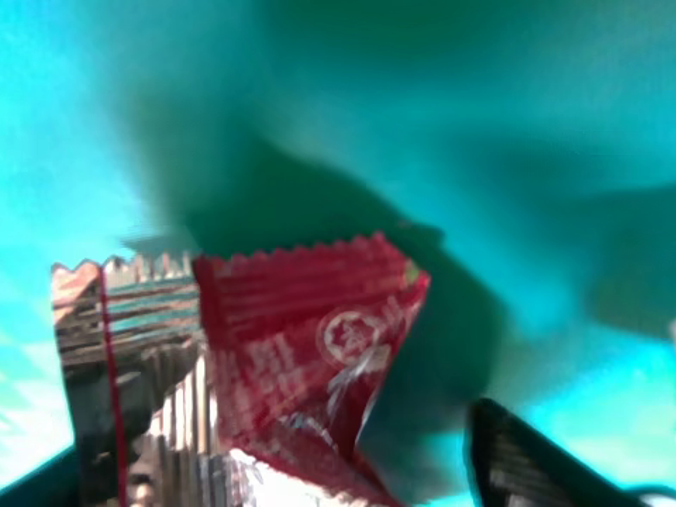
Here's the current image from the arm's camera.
How much distance separates the camera from point (478, 257) in centimeters? Reply in plain English. -> Depth: 7 cm.
camera to point (635, 349) distance pls
Answer in centimeters. Reply in plain English. -> I'd say 8 cm.
Distance of point (175, 316) from the lens in centimeters? Reply in plain English. -> Estimated at 7 cm.
What distance separates point (478, 257) from point (61, 214) in centimeters? Reply in plain English. -> 7 cm
In this picture, how far from the camera is point (73, 473) in centimeters? Reply in plain English. -> About 6 cm.
